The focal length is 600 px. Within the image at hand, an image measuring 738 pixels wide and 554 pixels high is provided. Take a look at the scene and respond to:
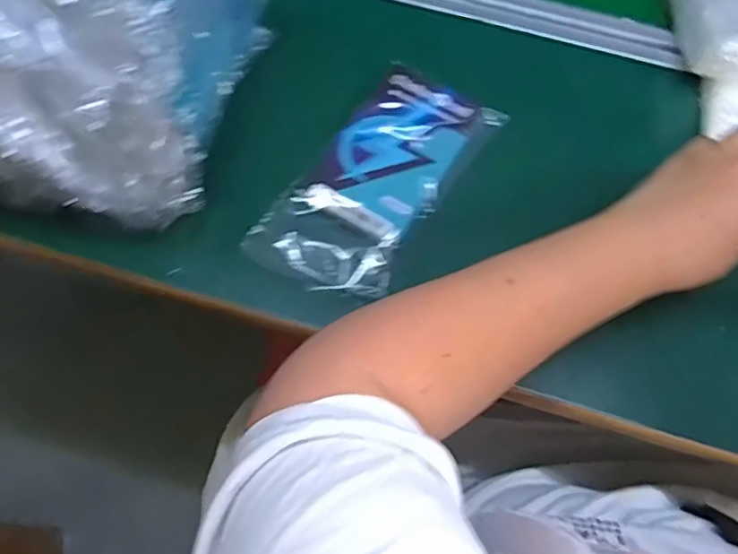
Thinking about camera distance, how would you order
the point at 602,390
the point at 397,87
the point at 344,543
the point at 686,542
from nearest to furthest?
the point at 344,543 → the point at 686,542 → the point at 602,390 → the point at 397,87

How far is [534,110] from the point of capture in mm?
452

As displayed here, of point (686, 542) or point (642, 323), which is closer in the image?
point (686, 542)

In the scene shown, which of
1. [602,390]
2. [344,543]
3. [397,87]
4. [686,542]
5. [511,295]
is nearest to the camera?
[344,543]

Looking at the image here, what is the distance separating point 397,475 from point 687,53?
0.437 m

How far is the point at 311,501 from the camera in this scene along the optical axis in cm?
20.2

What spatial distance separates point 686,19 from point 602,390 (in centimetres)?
30.9

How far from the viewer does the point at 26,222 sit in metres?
0.396

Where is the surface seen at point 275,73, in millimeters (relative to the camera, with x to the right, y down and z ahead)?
(-76, -165, 489)

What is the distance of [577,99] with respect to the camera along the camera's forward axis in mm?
459

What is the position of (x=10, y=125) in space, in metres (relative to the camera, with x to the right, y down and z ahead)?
(-0.194, -0.082, 0.326)

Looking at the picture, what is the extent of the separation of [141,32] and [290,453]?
0.709ft

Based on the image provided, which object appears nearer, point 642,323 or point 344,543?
point 344,543

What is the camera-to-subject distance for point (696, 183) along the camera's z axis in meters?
0.339

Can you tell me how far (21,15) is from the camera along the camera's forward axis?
10.45 inches

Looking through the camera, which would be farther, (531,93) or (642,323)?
(531,93)

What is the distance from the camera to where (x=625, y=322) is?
39.6cm

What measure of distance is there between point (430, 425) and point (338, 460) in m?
0.073

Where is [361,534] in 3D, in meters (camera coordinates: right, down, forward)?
(-0.002, 0.079, 0.184)

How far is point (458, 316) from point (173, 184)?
200 millimetres

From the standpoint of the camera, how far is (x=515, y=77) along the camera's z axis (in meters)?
0.454

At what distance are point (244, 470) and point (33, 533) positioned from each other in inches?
32.03

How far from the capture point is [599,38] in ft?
1.599
